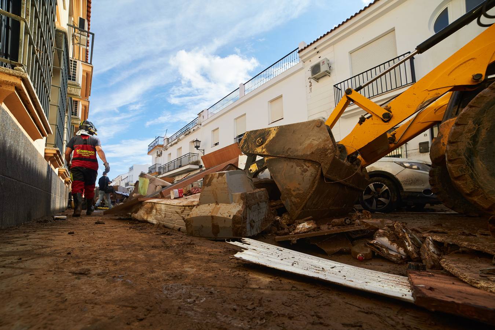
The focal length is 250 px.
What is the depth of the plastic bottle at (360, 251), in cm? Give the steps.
Edges: (350, 252), (372, 252)
Real size ≈ 20.8 cm
Size in the image = 372 - 350 = 22 px
Distance = focal length * real size / size in the image = 250 * 20.8 / 22 = 236.4 cm
